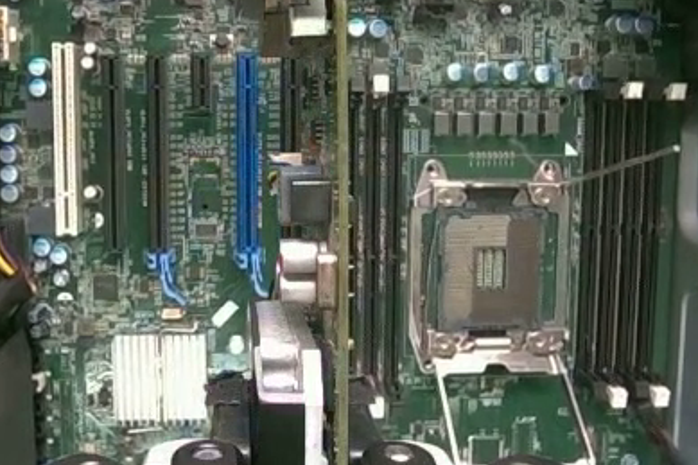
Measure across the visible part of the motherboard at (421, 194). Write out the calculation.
Actual span ≈ 32.0 cm
Edges: (0, 174), (672, 207)
Span in pixels = √((672 − 0)² + (207 − 174)²) = 673 px
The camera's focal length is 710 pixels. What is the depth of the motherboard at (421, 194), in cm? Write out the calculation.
Distance from the camera = focal length × actual span ÷ span in pixels = 710 × 32.0 ÷ 673 = 33.8 cm
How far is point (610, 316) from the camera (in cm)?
34.1
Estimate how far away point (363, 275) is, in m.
0.34
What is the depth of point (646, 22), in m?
0.33
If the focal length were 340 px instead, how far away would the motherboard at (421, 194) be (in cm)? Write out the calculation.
Distance from the camera = focal length × actual span ÷ span in pixels = 340 × 32.0 ÷ 673 = 16.2 cm
